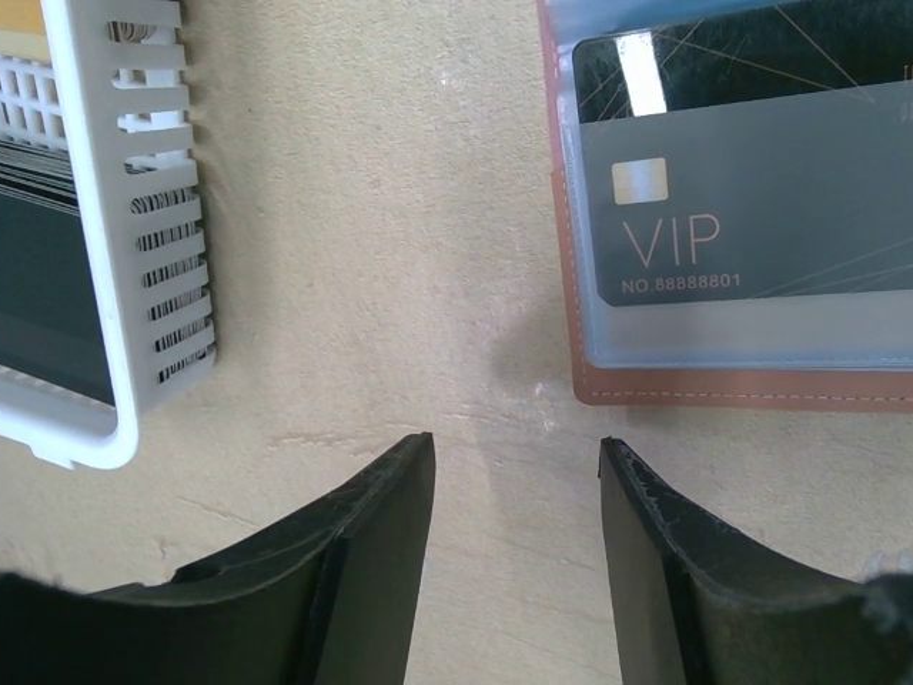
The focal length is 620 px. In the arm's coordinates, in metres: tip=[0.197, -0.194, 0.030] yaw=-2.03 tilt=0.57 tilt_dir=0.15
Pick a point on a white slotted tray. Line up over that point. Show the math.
White slotted tray: pixel (99, 107)
Spot straight below the gripper: (543, 410)
Error right in the image ≈ -0.086 m
Error up in the image ≈ 0.076 m
Image right, in the arm's axes = (cos(yaw), sin(yaw)) = (cos(-2.03), sin(-2.03)) = (-0.443, -0.896)
Image up, in the arm's axes = (-sin(yaw), cos(yaw)) = (0.896, -0.443)
Move = error right × image right + error up × image up = -0.086 × (-0.443, -0.896) + 0.076 × (0.896, -0.443) = (0.106, 0.043) m
Goal = tip + move = (0.197, -0.194) + (0.106, 0.043) = (0.303, -0.151) m
Length of the move = √(0.106² + 0.043²) = 0.114 m
Lined up to begin with (within 0.02 m)? 0.114 ≥ 0.02, so no
